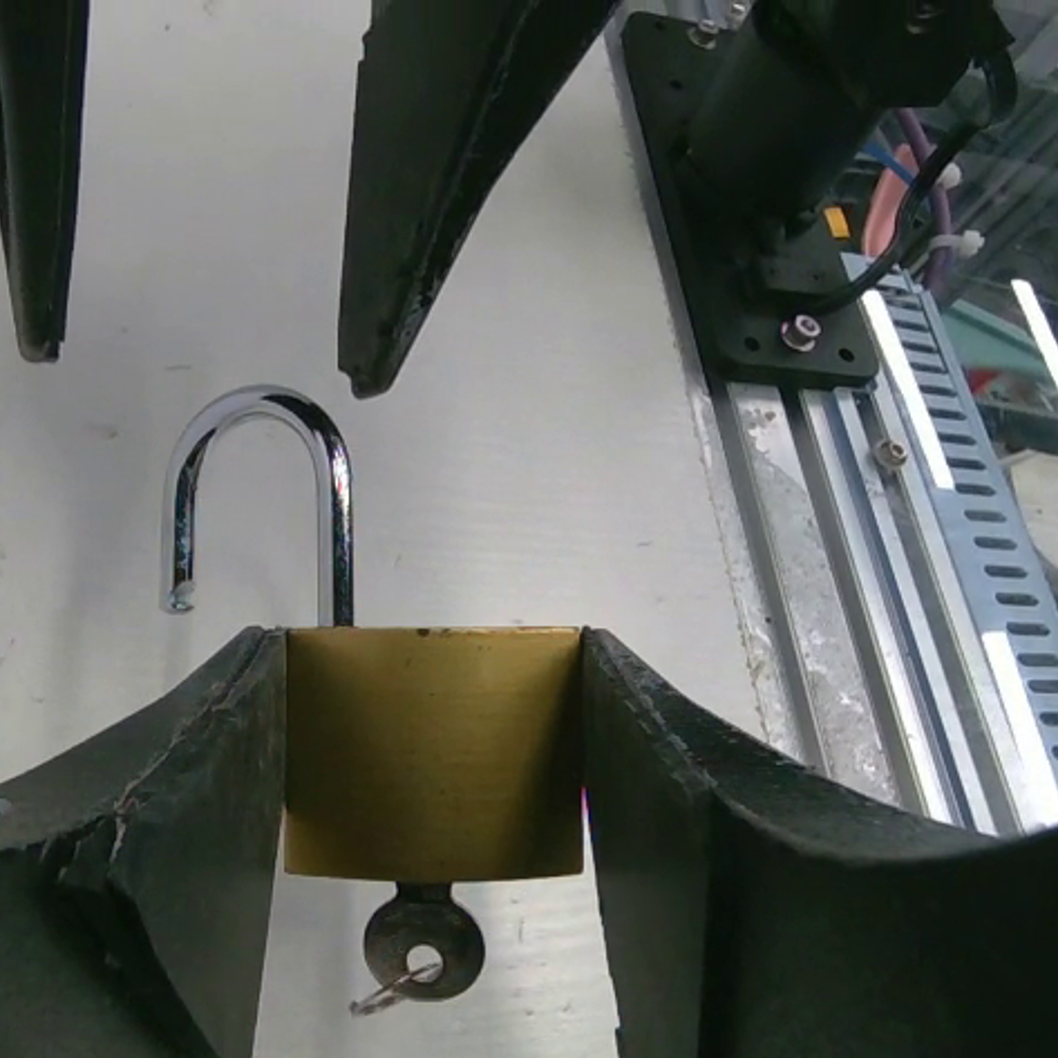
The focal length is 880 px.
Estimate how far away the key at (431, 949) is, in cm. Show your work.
Real span ≈ 2.0 cm
Opposite edges: (363, 946), (484, 952)
Span in the image = √((484 - 363)² + (952 - 946)²) = 121 px
Depth = focal length · real span / span in the image = 880 · 2.0 / 121 = 14.5 cm
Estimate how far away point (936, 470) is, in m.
0.318
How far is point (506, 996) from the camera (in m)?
0.202
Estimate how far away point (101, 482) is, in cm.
23.5
